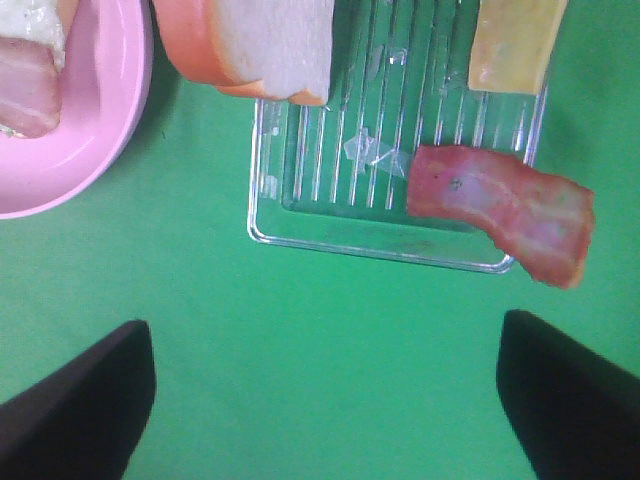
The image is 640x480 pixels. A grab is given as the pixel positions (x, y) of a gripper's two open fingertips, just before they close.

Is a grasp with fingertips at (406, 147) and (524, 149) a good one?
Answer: No

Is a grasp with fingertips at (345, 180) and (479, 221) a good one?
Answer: No

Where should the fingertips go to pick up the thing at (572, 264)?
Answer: [[518, 289], [547, 148]]

